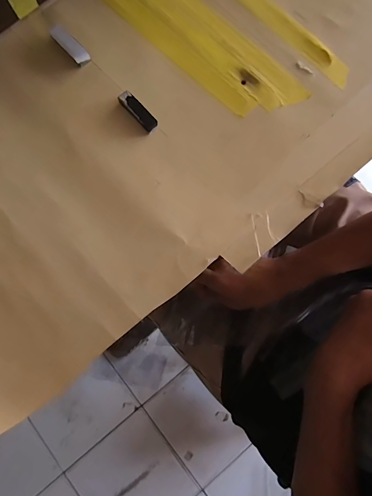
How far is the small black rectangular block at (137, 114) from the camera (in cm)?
25.3
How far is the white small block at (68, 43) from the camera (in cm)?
26.6
